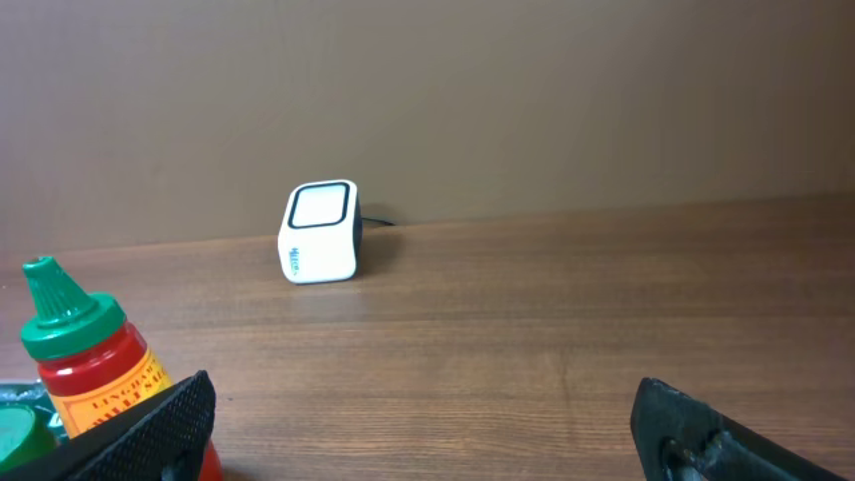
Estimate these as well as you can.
The approach depth from the fingertips to the green cap located at (x=78, y=318) is about ten centimetres.
Laterally, the green packet lies away from the gripper tips by thirty-four centimetres left.
Measured along the approach axis, the fingertips are short of the green packet by twenty centimetres.
Measured against the claw, the green cap located at (x=78, y=318) lies left.
